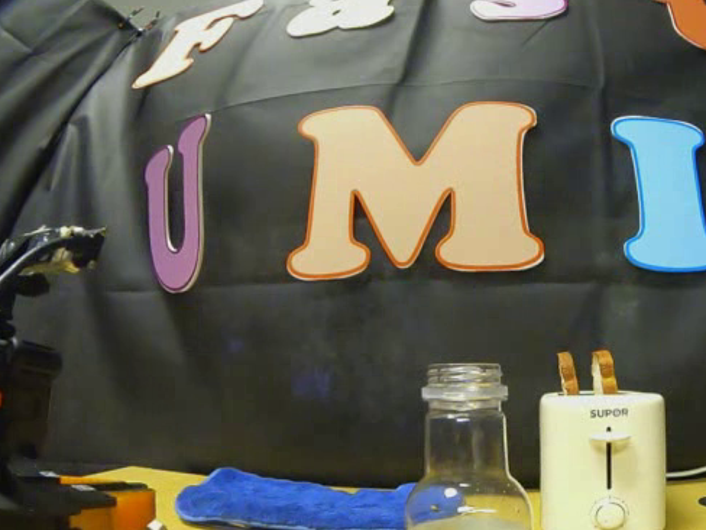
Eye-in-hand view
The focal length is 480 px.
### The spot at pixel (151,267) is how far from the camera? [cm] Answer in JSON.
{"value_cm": 83.9}

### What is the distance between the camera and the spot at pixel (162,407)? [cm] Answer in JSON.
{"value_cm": 76.9}

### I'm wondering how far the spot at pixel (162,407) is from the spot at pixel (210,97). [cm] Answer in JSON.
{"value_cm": 67.6}

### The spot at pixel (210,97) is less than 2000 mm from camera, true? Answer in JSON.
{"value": true}

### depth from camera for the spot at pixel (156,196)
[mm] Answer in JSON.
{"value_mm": 856}

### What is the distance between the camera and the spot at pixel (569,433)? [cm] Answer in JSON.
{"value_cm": 39.1}

